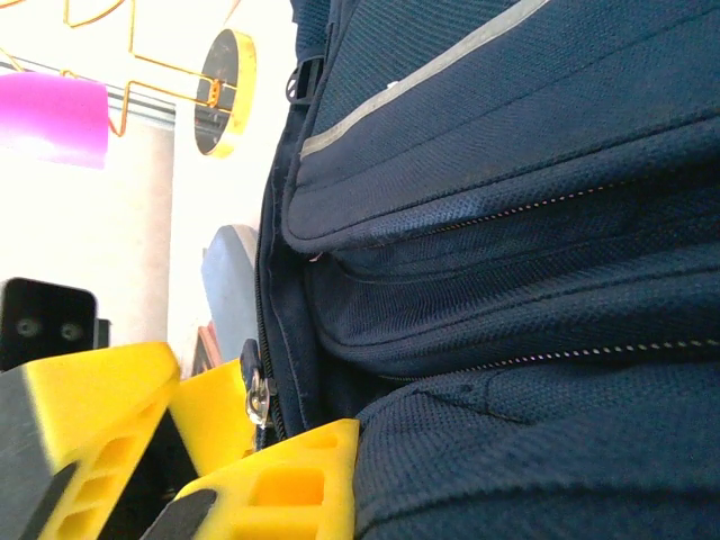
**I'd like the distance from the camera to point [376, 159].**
141 millimeters

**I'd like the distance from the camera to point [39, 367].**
121 millimeters

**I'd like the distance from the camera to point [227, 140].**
525 millimeters

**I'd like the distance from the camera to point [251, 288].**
393 millimeters

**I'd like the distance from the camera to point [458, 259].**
121 millimeters

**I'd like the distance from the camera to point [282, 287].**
175 millimeters

